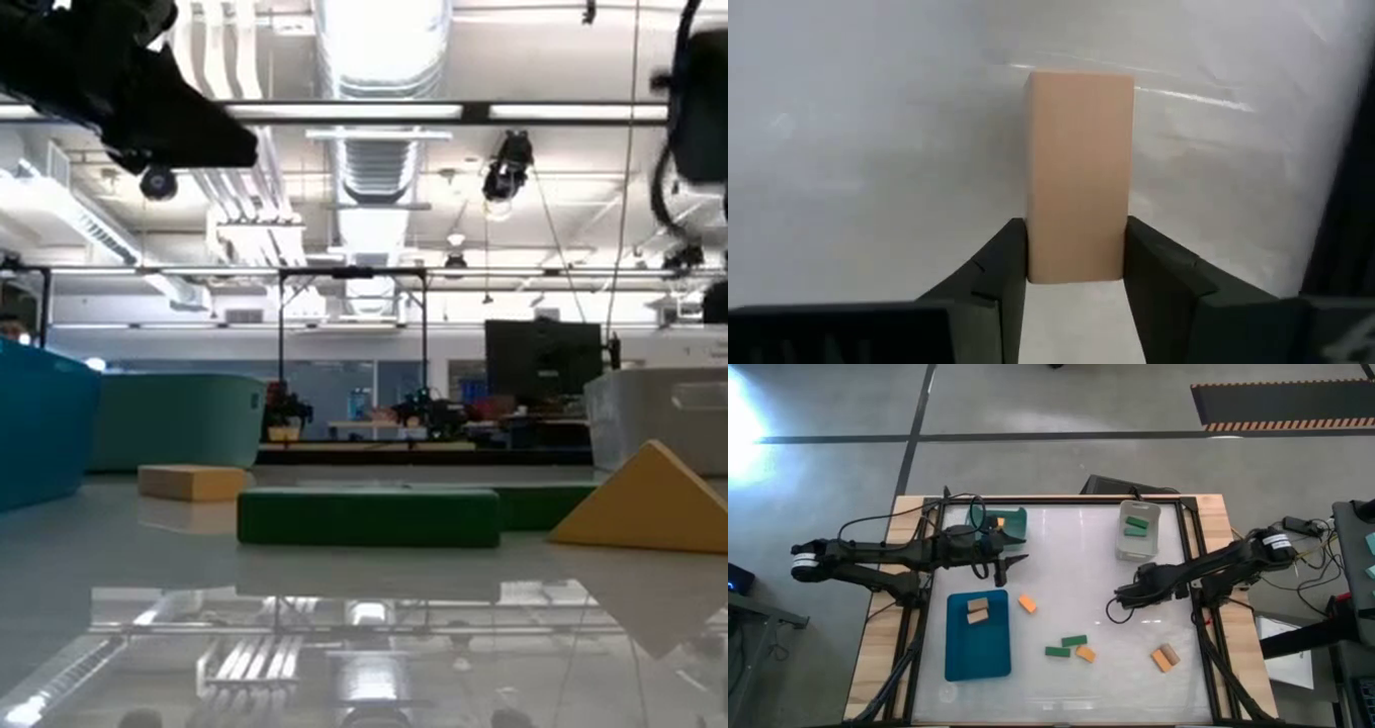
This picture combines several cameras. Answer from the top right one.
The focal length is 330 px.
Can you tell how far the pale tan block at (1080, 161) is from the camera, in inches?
approximately 3.5in
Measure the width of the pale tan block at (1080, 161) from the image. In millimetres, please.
approximately 28mm
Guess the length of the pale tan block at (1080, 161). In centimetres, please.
approximately 5.8cm
